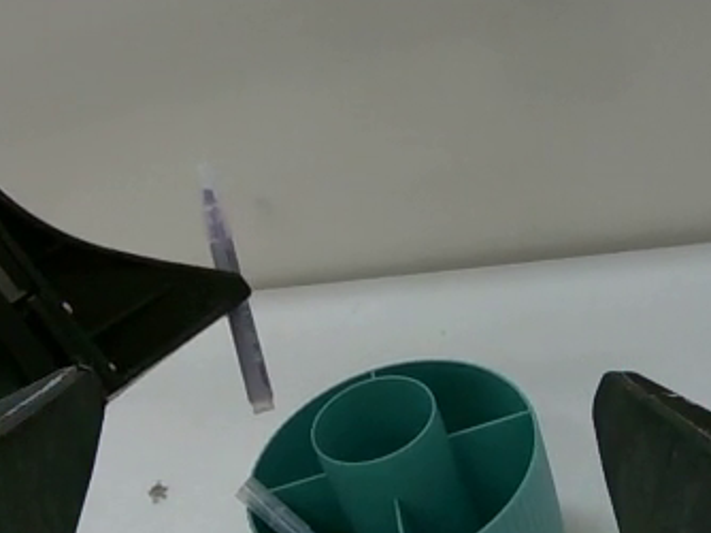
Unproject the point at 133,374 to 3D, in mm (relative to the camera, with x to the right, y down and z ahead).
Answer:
(-91, 44, 339)

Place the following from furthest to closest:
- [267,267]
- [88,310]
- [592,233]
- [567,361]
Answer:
[267,267]
[592,233]
[567,361]
[88,310]

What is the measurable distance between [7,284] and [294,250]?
466 millimetres

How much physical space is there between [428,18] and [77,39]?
1.021 feet

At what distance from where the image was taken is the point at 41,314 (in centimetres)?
31.7

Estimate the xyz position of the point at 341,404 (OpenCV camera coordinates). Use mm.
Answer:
(-7, 69, 422)

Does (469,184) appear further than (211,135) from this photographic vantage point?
No

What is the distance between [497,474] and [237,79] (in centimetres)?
42.0

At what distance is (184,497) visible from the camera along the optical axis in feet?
1.909

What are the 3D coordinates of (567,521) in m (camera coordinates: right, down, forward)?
(0.116, 0.140, 0.460)

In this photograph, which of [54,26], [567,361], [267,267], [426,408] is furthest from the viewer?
[267,267]

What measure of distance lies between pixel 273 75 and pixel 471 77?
6.38 inches

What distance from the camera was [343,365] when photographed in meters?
0.659

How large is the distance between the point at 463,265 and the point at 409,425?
0.320m

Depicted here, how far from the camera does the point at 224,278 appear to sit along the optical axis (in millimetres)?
372

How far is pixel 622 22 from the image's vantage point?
1.899 feet

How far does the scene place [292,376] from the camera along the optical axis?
669 mm

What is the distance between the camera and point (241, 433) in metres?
0.623

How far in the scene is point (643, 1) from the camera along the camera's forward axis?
0.567 meters

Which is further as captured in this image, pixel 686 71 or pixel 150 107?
pixel 150 107

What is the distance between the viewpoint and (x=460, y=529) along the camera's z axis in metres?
0.408

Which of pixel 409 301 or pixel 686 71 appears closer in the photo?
pixel 686 71

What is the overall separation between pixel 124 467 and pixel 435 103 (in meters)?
0.368
